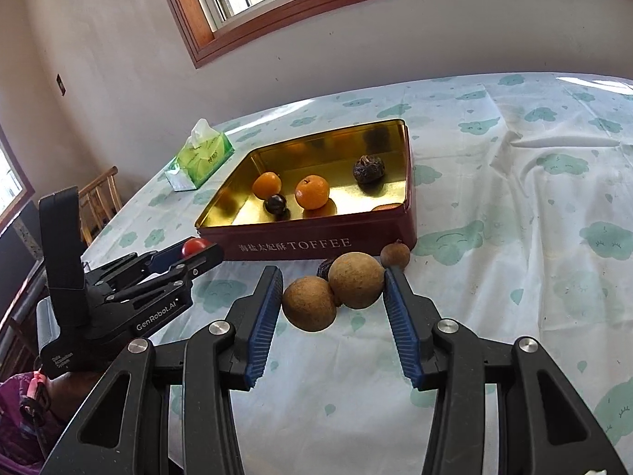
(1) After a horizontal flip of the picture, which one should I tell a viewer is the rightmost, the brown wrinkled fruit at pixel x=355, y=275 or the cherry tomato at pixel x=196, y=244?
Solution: the cherry tomato
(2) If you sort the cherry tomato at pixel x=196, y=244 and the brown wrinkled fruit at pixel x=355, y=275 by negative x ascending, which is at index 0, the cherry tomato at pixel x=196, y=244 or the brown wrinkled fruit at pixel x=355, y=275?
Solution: the brown wrinkled fruit
